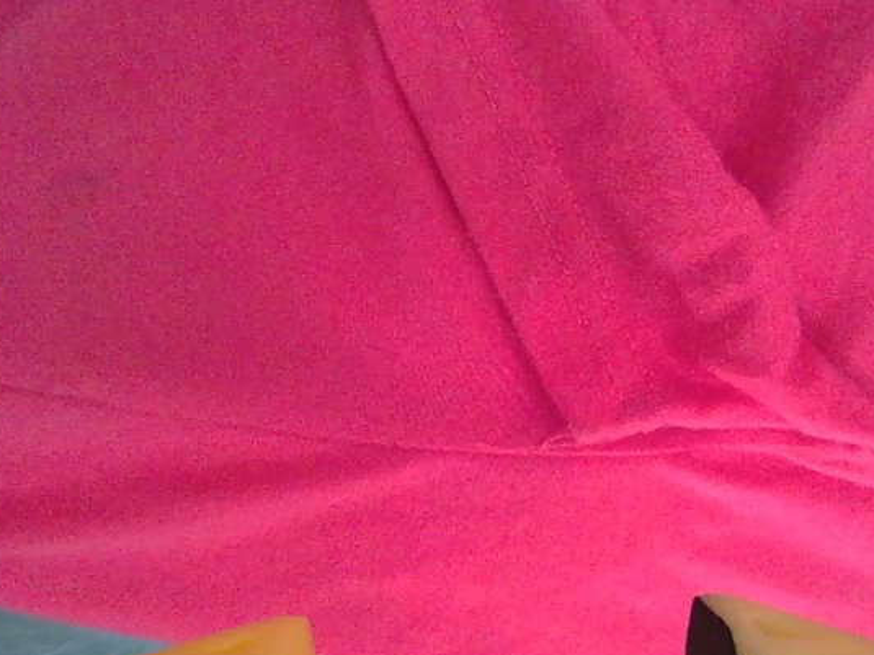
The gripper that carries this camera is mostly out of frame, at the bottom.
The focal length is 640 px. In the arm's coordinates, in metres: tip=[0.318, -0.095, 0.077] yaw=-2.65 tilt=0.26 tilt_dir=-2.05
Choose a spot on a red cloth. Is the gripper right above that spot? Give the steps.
Red cloth: at (471, 334)
Going straight down, the gripper lands at: (443, 460)
Error right in the picture: about 0.007 m
Error up in the picture: about 0.030 m
Picture right, in the arm's axes = (cos(yaw), sin(yaw)) = (cos(-2.65), sin(-2.65)) = (-0.882, -0.472)
Picture up, in the arm's axes = (-sin(yaw), cos(yaw)) = (0.472, -0.882)
Move = error right * picture right + error up * picture up = 0.007 * (-0.882, -0.472) + 0.030 * (0.472, -0.882) = (0.008, -0.030) m
New position = tip + move = (0.318, -0.095) + (0.008, -0.030) = (0.326, -0.125) m
Length of the move = sqrt(0.008^2 + (-0.030)^2) = 0.031 m
Lined up (within 0.02 m)? 0.031 >= 0.02, so no
